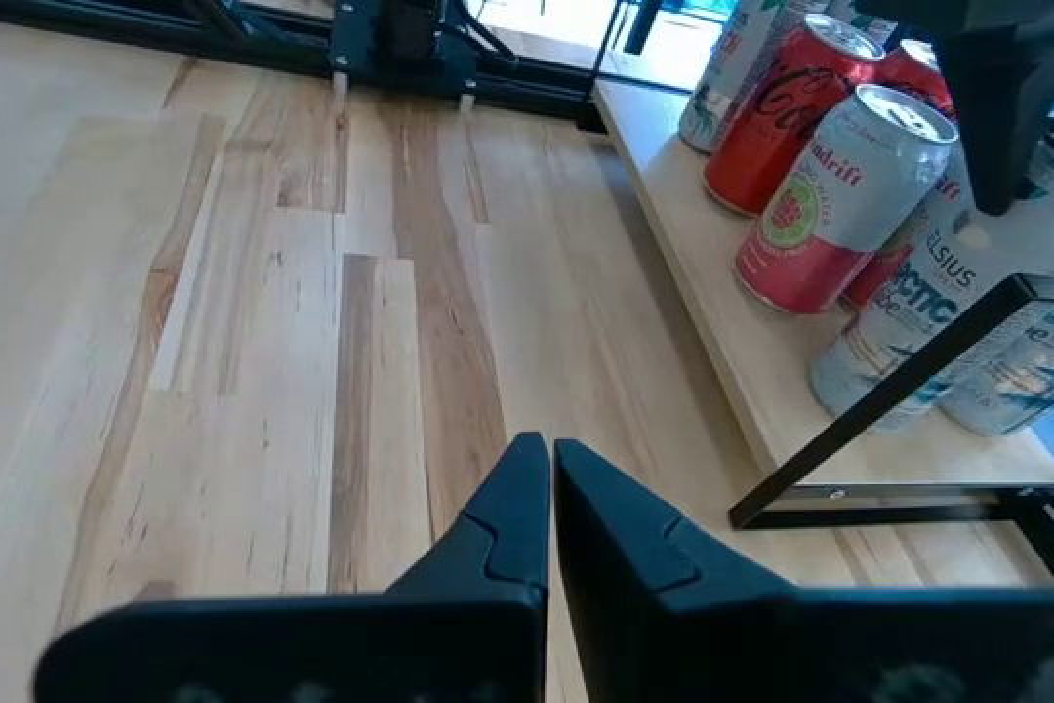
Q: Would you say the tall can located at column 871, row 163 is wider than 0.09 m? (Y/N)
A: N
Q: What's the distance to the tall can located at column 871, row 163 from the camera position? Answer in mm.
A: 314 mm
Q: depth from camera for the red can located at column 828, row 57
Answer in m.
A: 0.373 m
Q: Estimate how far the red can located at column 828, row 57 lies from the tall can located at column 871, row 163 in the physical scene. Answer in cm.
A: 10.0 cm
